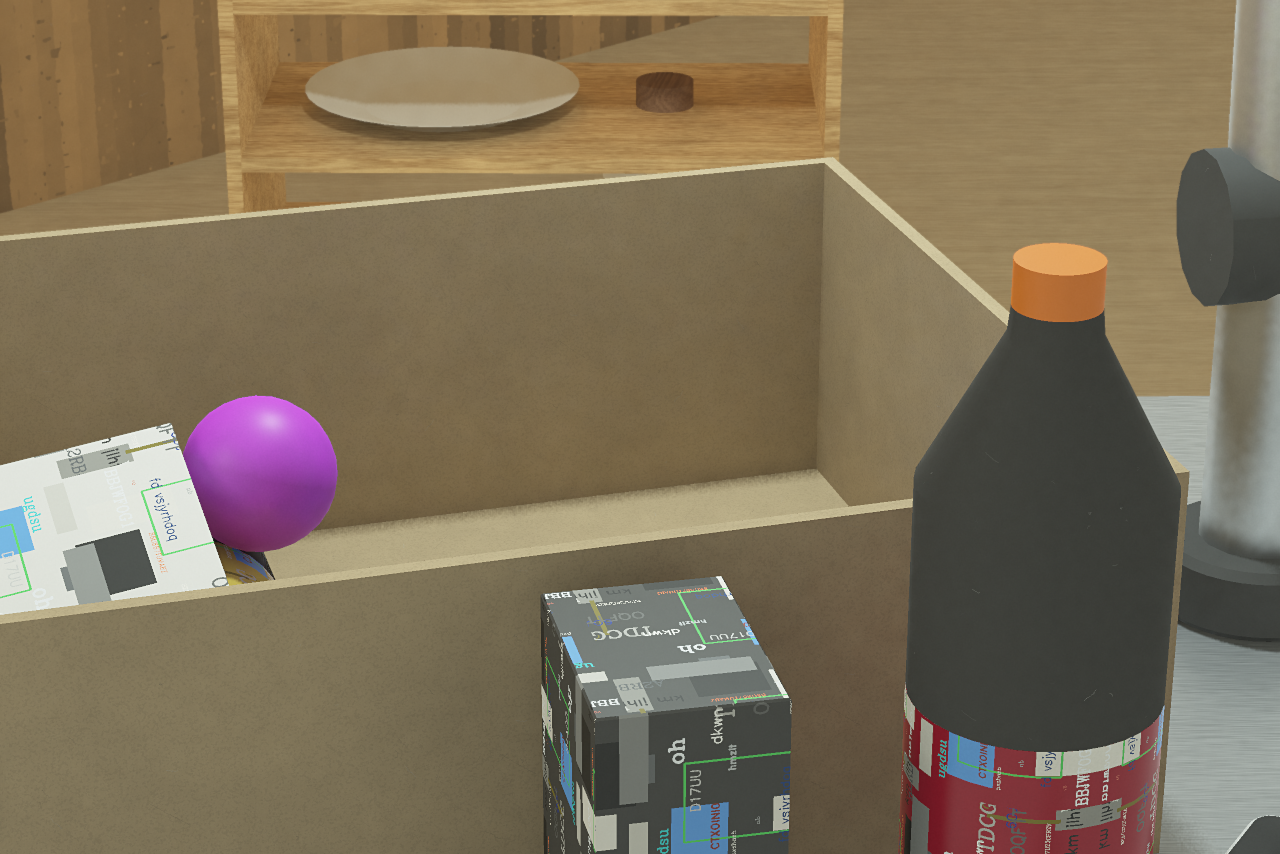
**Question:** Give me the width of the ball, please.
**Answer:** Close to 6.1 cm.

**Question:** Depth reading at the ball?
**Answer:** Its depth is about 125.9 cm.

